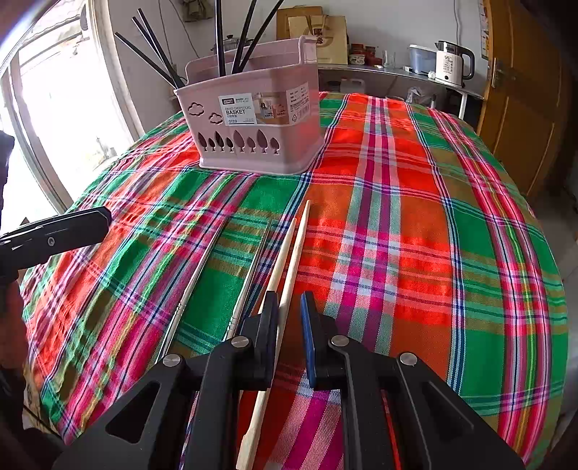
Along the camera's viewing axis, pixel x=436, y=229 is 14.9 cm out.
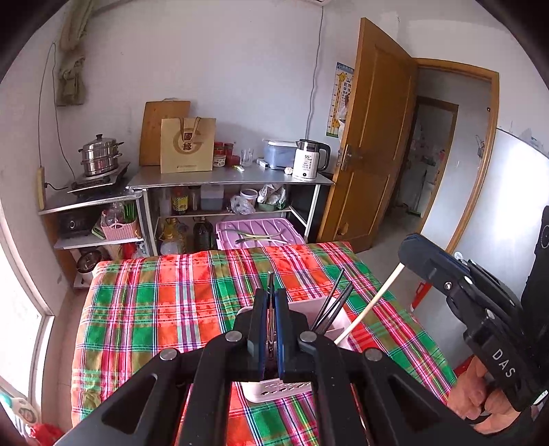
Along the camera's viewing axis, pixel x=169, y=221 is 139.9 cm out.
